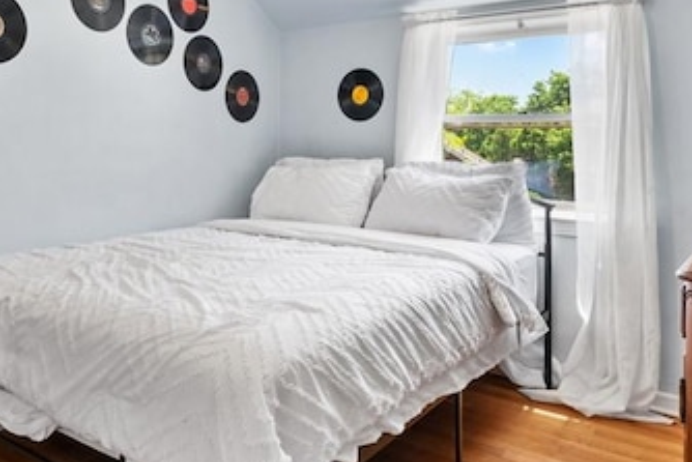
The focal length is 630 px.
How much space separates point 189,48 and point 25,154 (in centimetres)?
113

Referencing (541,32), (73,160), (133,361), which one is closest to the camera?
(133,361)

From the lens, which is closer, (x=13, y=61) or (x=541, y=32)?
(x=13, y=61)

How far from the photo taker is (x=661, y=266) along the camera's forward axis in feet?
10.1

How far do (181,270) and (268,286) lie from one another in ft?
1.19

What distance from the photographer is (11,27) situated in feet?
8.01

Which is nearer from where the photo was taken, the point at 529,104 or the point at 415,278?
the point at 415,278

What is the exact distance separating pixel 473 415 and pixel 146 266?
162 centimetres

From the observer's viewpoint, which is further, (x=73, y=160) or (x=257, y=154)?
(x=257, y=154)

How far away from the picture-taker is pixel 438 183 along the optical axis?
3156mm

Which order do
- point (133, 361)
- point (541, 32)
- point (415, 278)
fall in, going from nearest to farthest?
1. point (133, 361)
2. point (415, 278)
3. point (541, 32)

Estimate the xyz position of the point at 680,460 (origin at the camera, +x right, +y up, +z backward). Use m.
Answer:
(1.24, -0.85, -2.64)

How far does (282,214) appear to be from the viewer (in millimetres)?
3463

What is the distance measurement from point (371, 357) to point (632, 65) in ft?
6.67

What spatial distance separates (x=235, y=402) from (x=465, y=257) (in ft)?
4.31

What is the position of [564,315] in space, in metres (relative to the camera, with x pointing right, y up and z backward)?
(1.06, -0.40, -3.30)

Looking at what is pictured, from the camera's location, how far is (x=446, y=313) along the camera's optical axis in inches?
84.7

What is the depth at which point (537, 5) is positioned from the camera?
10.6 feet

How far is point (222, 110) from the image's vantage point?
3.60m

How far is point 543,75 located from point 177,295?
2422mm

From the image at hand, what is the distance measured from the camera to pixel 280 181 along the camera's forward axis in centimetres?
358

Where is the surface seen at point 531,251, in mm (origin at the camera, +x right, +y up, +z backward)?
(839, -81, -3037)

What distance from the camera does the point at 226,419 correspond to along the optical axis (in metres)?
1.39
